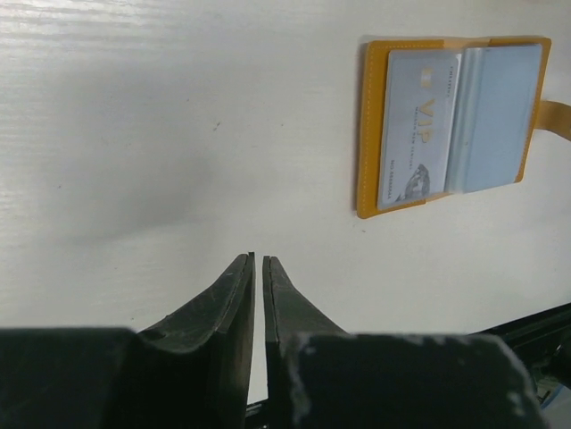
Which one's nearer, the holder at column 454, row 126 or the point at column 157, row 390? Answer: The point at column 157, row 390 is closest.
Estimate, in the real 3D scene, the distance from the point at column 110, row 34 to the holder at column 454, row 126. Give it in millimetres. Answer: 208 mm or so.
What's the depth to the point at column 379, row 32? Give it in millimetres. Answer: 219 mm, roughly.
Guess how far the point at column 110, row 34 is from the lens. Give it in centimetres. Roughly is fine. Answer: That's 16 cm.
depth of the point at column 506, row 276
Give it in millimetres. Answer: Its depth is about 355 mm.
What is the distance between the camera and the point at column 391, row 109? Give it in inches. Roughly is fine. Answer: The point at column 391, row 109 sits about 9 in away.
